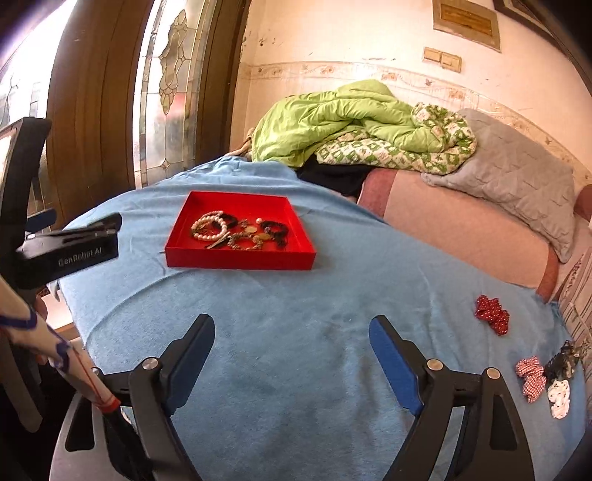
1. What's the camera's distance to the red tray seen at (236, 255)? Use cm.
roughly 32.6 cm
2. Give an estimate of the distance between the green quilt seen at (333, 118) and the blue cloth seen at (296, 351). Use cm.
roughly 74.8 cm
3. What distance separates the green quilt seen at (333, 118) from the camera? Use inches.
roughly 26.8 in
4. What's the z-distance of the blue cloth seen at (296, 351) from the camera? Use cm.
roughly 23.5 cm
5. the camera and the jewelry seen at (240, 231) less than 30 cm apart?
nope
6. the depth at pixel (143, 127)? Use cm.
roughly 73.2 cm
